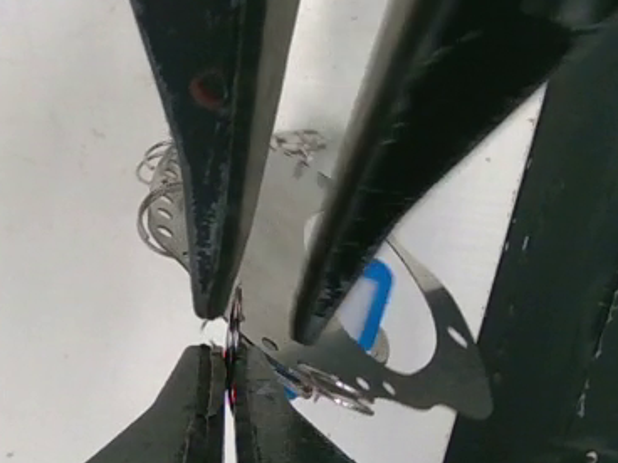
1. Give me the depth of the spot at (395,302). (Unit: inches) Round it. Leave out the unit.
16
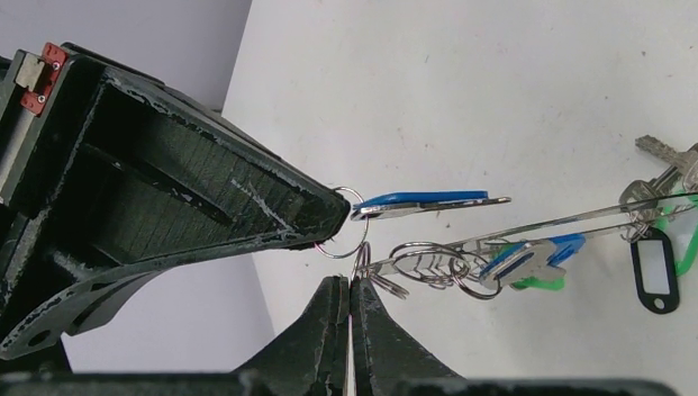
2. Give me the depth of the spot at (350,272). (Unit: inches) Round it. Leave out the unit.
23
